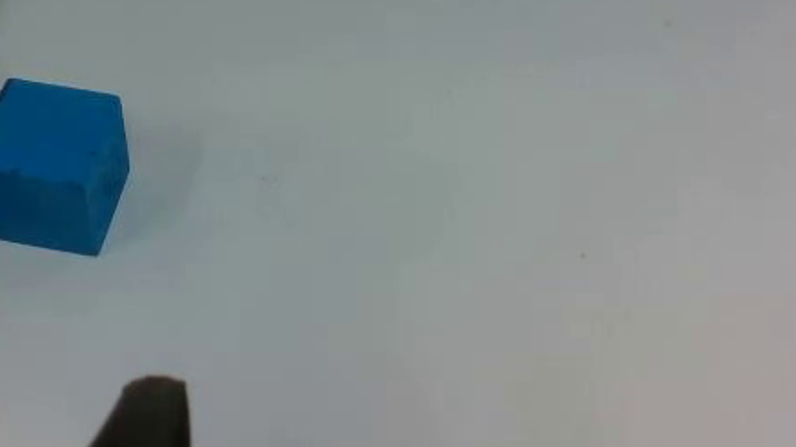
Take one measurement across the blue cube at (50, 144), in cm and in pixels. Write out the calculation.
True span ≈ 6.8 cm
Endpoints: (33, 244), (61, 85)
Span in pixels = √((61 - 33)² + (244 - 85)²) = 161 px
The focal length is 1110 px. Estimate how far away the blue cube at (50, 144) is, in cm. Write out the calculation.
Distance from the camera = focal length × true span / span in pixels = 1110 × 6.8 / 161 = 46.9 cm
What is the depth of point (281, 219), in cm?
47.9
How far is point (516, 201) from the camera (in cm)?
48.4
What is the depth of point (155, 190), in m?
0.49
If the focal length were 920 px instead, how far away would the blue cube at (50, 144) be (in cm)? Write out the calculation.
Distance from the camera = focal length × true span / span in pixels = 920 × 6.8 / 161 = 38.9 cm
